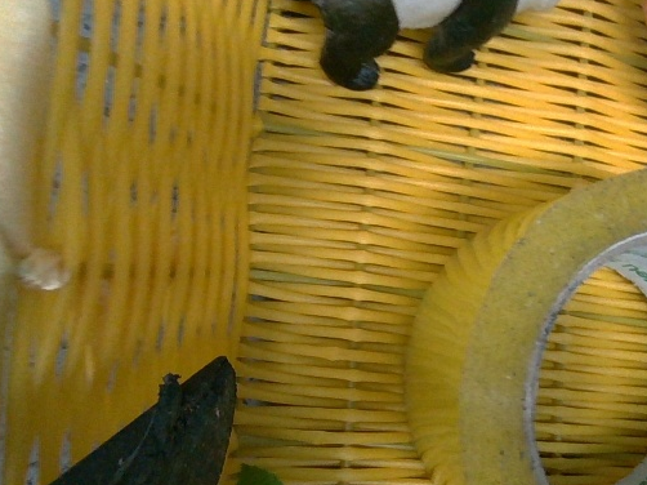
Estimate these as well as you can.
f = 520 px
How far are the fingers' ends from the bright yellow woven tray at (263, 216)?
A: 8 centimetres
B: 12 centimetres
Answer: A
